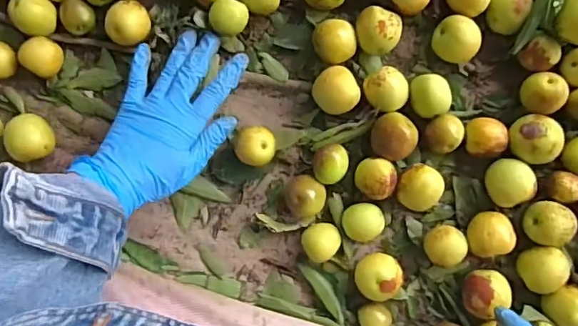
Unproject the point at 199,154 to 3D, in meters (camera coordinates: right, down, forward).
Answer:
(-0.075, -0.007, 0.432)

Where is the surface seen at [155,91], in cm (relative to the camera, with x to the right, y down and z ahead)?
(-11.3, -6.0, 43.9)

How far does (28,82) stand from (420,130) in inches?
14.45

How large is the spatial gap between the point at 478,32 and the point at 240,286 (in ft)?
1.010

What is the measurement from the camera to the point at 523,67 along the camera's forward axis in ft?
1.460

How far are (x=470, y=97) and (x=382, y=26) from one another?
0.108 m

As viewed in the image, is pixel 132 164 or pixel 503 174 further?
pixel 503 174

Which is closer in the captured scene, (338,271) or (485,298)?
(485,298)

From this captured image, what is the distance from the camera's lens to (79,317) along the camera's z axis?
0.233m

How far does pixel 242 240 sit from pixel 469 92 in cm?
24.8

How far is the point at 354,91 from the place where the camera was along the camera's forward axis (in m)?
0.441

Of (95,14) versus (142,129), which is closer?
(142,129)

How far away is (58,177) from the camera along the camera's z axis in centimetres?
36.1

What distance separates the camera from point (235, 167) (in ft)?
1.556

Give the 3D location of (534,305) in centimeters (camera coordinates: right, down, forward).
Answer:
(21.6, 12.5, 45.4)

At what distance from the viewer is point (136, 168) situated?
1.322 feet

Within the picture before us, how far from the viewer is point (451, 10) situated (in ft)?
1.441

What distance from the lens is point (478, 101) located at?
0.466 meters

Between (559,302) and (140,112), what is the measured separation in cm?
38.7

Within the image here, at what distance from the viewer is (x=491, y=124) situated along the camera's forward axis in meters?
0.439

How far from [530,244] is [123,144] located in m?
0.355
